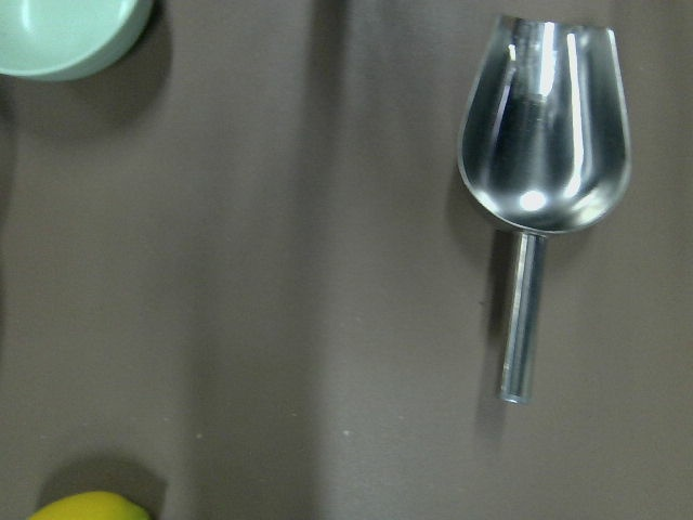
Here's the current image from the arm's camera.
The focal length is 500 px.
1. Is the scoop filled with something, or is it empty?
The scoop is empty.
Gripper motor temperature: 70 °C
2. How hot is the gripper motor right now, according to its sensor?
The gripper motor reads 70 °C.
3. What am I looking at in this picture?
A shiny metal scoop lies on a plain grey-brown surface, with part of a pale green rounded container at the top left and part of a yellow object at the bottom left.
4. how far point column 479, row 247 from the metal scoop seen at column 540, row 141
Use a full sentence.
The 3D distance between point column 479, row 247 and the metal scoop seen at column 540, row 141 comes to 2.9 inches.
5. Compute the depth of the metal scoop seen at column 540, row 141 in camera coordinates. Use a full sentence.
The depth of the metal scoop seen at column 540, row 141 is 11.8 inches.
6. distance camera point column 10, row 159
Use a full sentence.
Seen from the camera, point column 10, row 159 lies at a depth of 13.3 inches.
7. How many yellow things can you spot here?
There is one yellow thing, partly in view.
